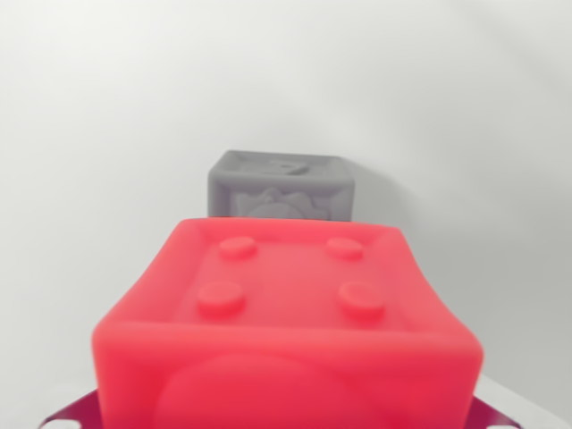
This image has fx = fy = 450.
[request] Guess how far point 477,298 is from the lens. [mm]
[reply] 238 millimetres
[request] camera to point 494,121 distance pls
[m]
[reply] 0.213 metres
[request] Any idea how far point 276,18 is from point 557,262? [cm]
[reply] 18.3 centimetres
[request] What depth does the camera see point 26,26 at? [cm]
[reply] 20.0 centimetres
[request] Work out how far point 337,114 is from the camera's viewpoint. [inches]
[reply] 8.3 inches
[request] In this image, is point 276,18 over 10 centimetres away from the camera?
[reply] yes
